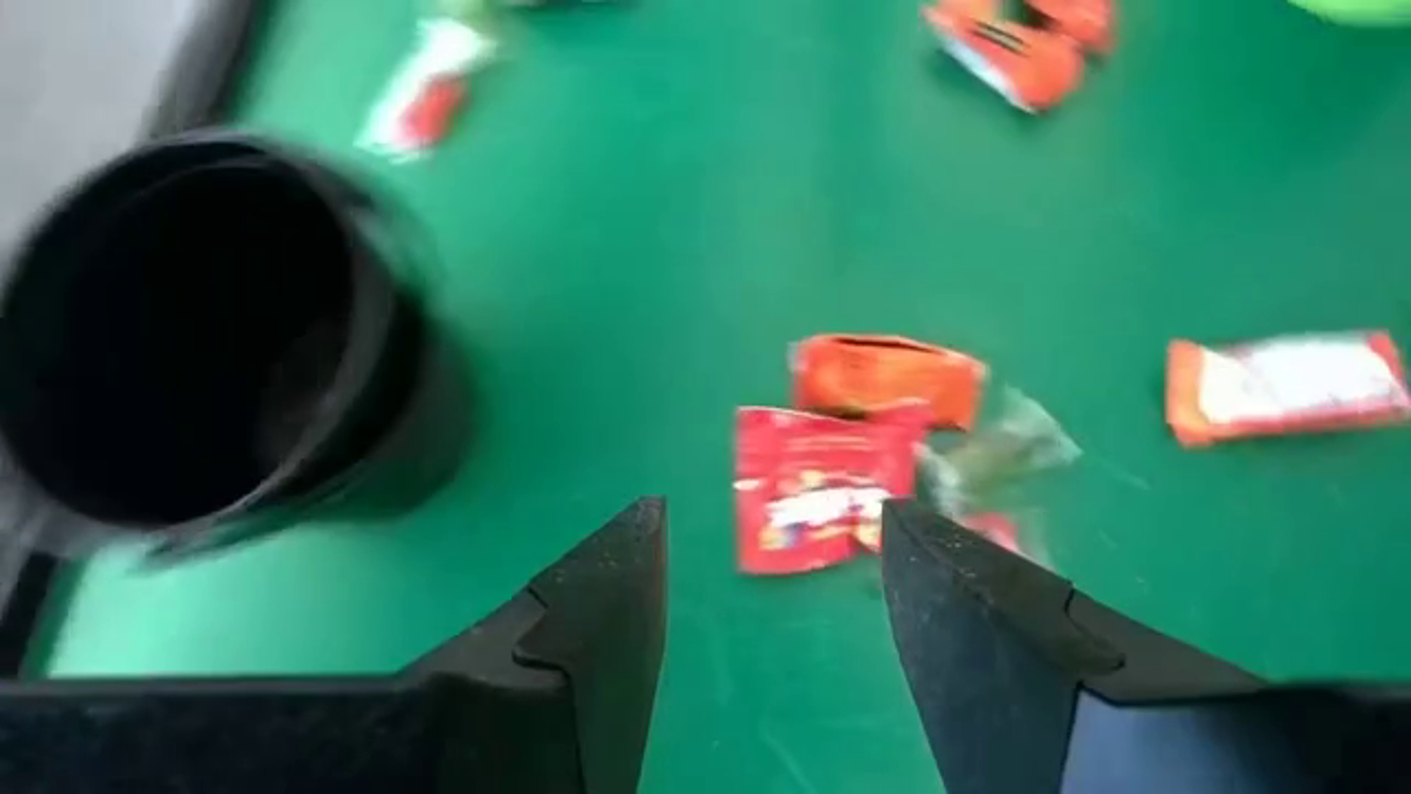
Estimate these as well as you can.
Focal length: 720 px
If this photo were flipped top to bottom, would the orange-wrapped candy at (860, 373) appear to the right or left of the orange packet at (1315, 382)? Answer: Left
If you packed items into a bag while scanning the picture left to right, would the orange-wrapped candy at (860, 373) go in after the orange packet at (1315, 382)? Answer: No
